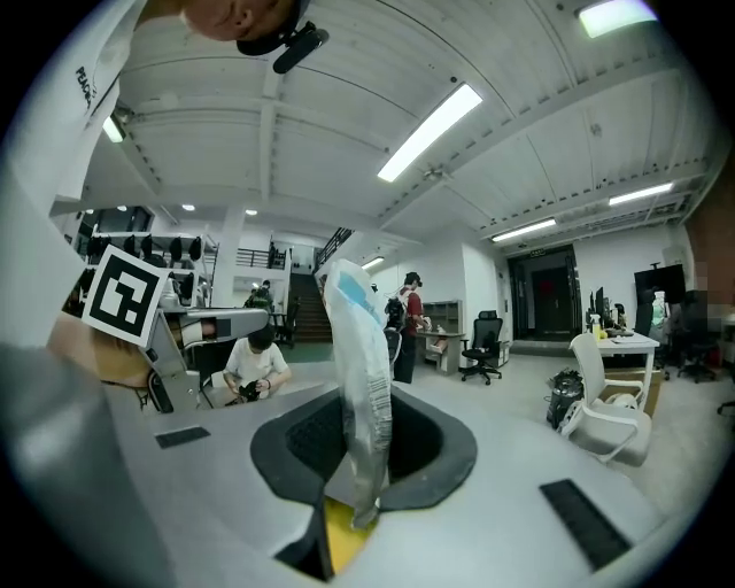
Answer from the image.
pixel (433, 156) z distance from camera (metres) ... 1.66
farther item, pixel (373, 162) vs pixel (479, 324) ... pixel (479, 324)
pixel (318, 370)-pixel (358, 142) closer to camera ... pixel (358, 142)
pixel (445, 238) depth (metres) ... 3.19
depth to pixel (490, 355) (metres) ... 2.18
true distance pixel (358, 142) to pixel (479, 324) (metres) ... 3.11
